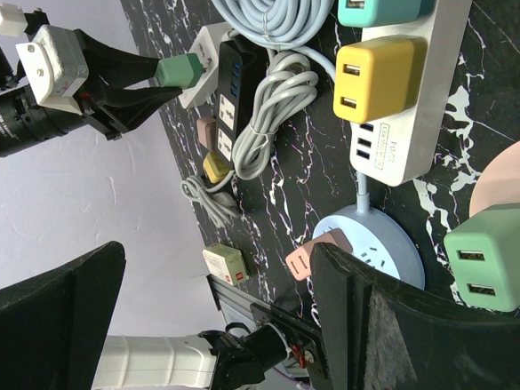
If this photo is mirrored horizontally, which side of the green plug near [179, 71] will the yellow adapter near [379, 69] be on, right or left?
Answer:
Left
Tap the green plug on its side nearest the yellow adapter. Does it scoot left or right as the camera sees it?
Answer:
Left
